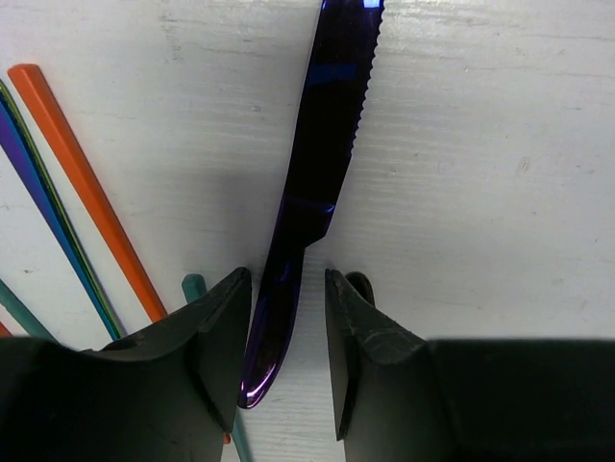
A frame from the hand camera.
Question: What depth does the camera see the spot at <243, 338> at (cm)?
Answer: Depth: 13.1 centimeters.

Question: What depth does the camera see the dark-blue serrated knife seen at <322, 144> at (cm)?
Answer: Depth: 12.3 centimeters.

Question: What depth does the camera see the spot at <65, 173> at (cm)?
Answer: Depth: 12.8 centimeters.

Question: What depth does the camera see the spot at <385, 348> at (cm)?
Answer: Depth: 7.3 centimeters.

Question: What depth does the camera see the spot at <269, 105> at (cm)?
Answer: Depth: 11.9 centimeters.

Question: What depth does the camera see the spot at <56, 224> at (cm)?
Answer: Depth: 13.9 centimeters.

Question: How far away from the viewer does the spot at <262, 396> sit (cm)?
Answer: That's 18.0 centimeters.

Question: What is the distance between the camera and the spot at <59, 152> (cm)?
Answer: Around 12.5 centimeters.

